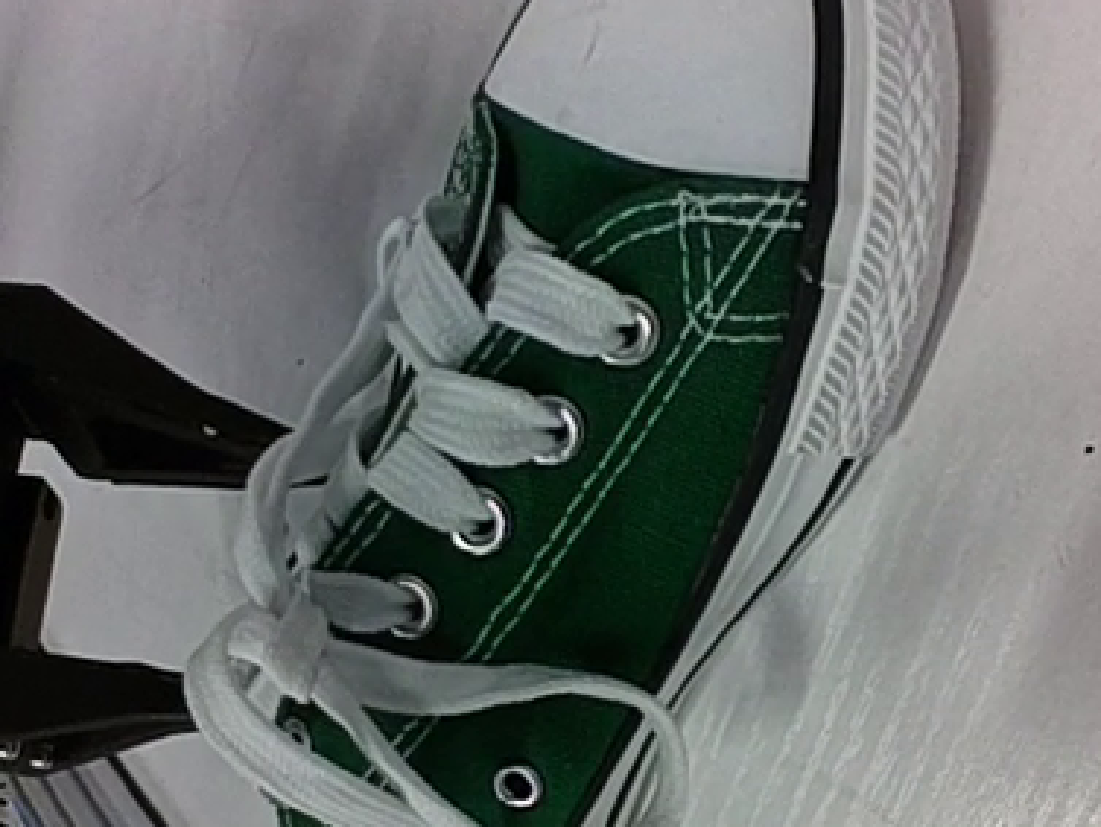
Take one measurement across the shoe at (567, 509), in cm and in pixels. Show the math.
Physical span ≈ 7.3 cm
Opposite edges: (326, 380), (745, 605)
Span in the image = √((745 − 326)² + (605 − 380)²) = 476 px
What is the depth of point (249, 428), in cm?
20.3
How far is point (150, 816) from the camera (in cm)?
33.9
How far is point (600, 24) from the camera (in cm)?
13.7
